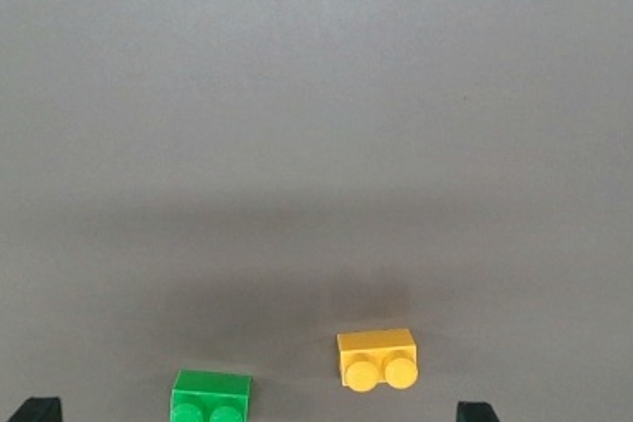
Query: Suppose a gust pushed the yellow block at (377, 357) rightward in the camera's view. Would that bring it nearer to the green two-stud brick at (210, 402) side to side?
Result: no
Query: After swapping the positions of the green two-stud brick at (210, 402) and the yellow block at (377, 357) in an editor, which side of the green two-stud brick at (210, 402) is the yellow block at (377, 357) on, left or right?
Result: left
